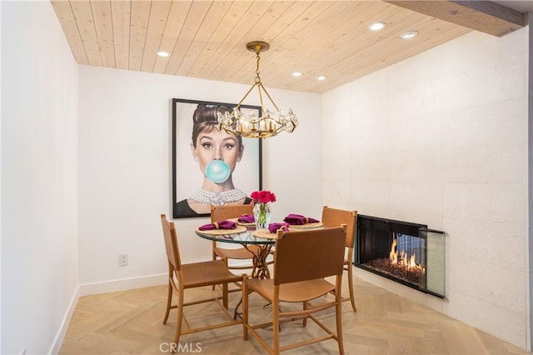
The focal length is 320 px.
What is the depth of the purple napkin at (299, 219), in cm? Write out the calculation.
Edge pixels: (283, 220), (319, 220)
True span ≈ 32.5 cm
Span in pixels = 319 − 283 = 36 px
Distance from the camera = focal length × true span / span in pixels = 320 × 32.5 / 36 = 288.9 cm
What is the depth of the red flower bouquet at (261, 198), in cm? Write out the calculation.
Edge pixels: (250, 196), (276, 196)
True span ≈ 22.1 cm
Span in pixels = 276 − 250 = 26 px
Distance from the camera = focal length × true span / span in pixels = 320 × 22.1 / 26 = 272.0 cm
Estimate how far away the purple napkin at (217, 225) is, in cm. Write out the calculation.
Edge pixels: (200, 226), (237, 224)
True span ≈ 31.5 cm
Span in pixels = √((237 − 200)² + (226 − 224)²) = 37 px
Distance from the camera = focal length × true span / span in pixels = 320 × 31.5 / 37 = 272.4 cm
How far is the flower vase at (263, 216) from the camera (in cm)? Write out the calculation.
Edge pixels: (261, 203), (263, 229)
True span ≈ 23.0 cm
Span in pixels = √((263 − 261)² + (229 − 203)²) = 26 px
Distance from the camera = focal length × true span / span in pixels = 320 × 23.0 / 26 = 283.1 cm
